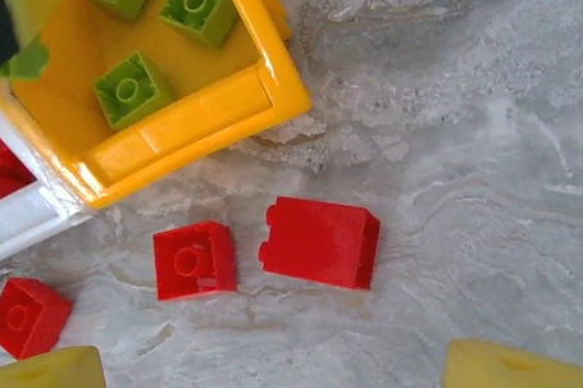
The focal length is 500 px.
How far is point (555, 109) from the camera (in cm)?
20.5
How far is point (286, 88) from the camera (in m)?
0.210
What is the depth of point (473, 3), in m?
0.228
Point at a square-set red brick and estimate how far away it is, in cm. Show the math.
Location: (196, 254)
Endpoints: (155, 264), (235, 254)
Apparent size = sqrt((235 - 155)**2 + (264 - 254)**2) = 81 px
Real size ~ 3.7 cm
Distance = focal length * real size / apparent size = 500 * 3.7 / 81 = 22.8 cm
